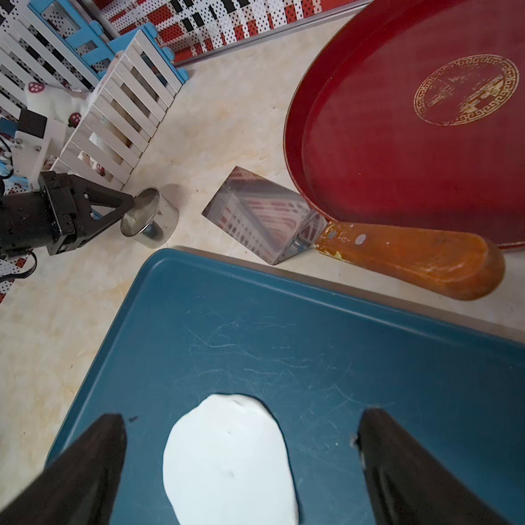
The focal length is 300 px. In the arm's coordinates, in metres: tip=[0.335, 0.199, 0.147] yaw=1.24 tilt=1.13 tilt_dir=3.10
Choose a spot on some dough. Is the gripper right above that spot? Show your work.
Dough: at (229, 465)
Where the gripper would land: (342, 457)
Offset right in the image ≈ -0.082 m
Offset up in the image ≈ -0.004 m
Image right, in the arm's axes = (cos(yaw), sin(yaw)) = (cos(1.24), sin(1.24)) = (0.325, 0.946)
Image up, in the arm's axes = (-sin(yaw), cos(yaw)) = (-0.946, 0.325)
Move = offset right × image right + offset up × image up = -0.082 × (0.325, 0.946) + (-0.004) × (-0.946, 0.325) = (-0.023, -0.079) m
New position = tip + move = (0.335, 0.199) + (-0.023, -0.079) = (0.312, 0.120) m
Length of the move = √((-0.023)² + (-0.079)²) = 0.082 m
Lined up (within 0.02 m)? 0.082 ≥ 0.02, so no
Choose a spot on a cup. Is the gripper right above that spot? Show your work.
Cup: at (151, 219)
Where the gripper would land: (342, 457)
Offset right in the image ≈ -0.182 m
Offset up in the image ≈ 0.237 m
Image right, in the arm's axes = (cos(yaw), sin(yaw)) = (cos(1.24), sin(1.24)) = (0.325, 0.946)
Image up, in the arm's axes = (-sin(yaw), cos(yaw)) = (-0.946, 0.325)
Move = offset right × image right + offset up × image up = -0.182 × (0.325, 0.946) + 0.237 × (-0.946, 0.325) = (-0.283, -0.095) m
New position = tip + move = (0.335, 0.199) + (-0.283, -0.095) = (0.052, 0.104) m
Length of the move = √((-0.283)² + (-0.095)²) = 0.299 m
Lined up (within 0.02 m)? 0.299 ≥ 0.02, so no
